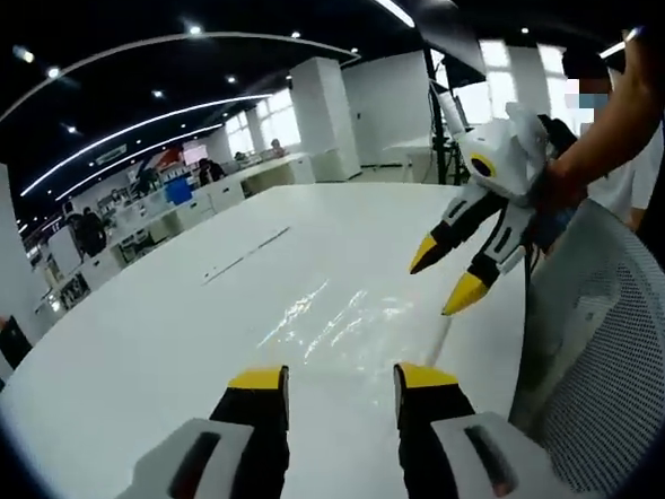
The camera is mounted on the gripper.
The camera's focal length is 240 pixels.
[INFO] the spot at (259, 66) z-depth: 3.67 m
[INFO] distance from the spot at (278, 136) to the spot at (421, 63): 3.83 m
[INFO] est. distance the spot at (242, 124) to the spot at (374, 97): 3.64 m
